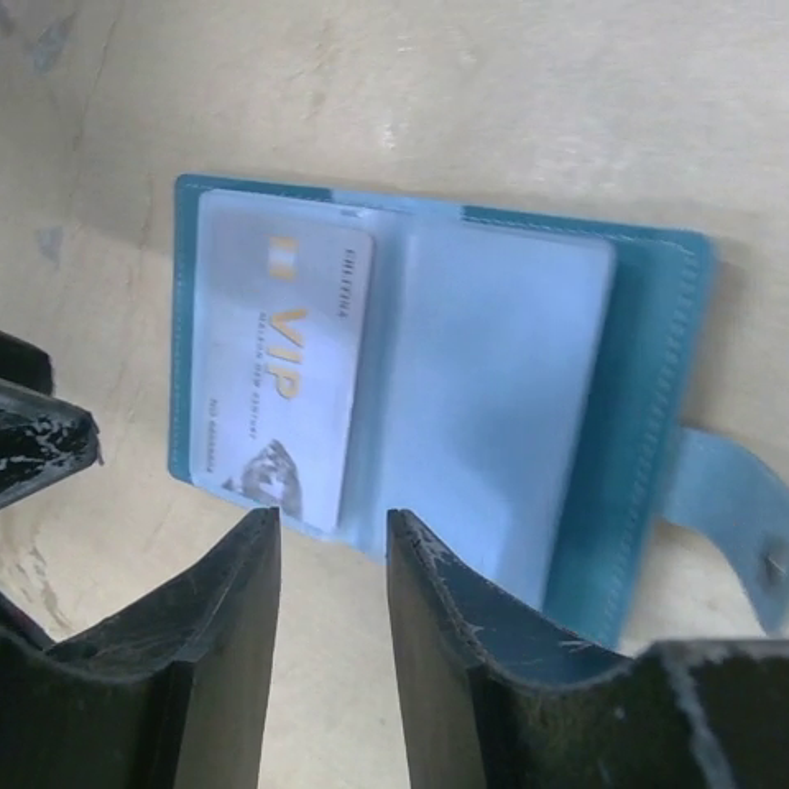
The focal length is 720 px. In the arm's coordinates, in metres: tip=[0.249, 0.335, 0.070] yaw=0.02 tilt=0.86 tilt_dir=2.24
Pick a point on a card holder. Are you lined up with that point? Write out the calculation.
Card holder: pixel (487, 385)
Where the gripper would land, going straight down: (439, 478)
Error right in the picture: about 0.013 m
Error up in the picture: about 0.026 m
Picture right, in the arm's axes = (cos(yaw), sin(yaw)) = (cos(0.02), sin(0.02)) = (1.000, 0.020)
Picture up, in the arm's axes = (-sin(yaw), cos(yaw)) = (-0.020, 1.000)
Move = error right * picture right + error up * picture up = 0.013 * (1.000, 0.020) + 0.026 * (-0.020, 1.000) = (0.012, 0.026) m
Target = tip + move = (0.249, 0.335) + (0.012, 0.026) = (0.261, 0.361) m
Length of the move = sqrt(0.012^2 + 0.026^2) = 0.029 m
Lined up (within 0.02 m)? 0.029 >= 0.02, so no
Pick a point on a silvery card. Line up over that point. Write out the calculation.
Silvery card: pixel (283, 262)
Where the gripper would land, going straight down: (439, 478)
Error right in the picture: about -0.047 m
Error up in the picture: about 0.057 m
Picture right, in the arm's axes = (cos(yaw), sin(yaw)) = (cos(0.02), sin(0.02)) = (1.000, 0.020)
Picture up, in the arm's axes = (-sin(yaw), cos(yaw)) = (-0.020, 1.000)
Move = error right * picture right + error up * picture up = -0.047 * (1.000, 0.020) + 0.057 * (-0.020, 1.000) = (-0.048, 0.056) m
Target = tip + move = (0.249, 0.335) + (-0.048, 0.056) = (0.201, 0.391) m
Length of the move = sqrt((-0.048)^2 + 0.056^2) = 0.074 m
Already lined up (within 0.02 m)? 0.074 >= 0.02, so no
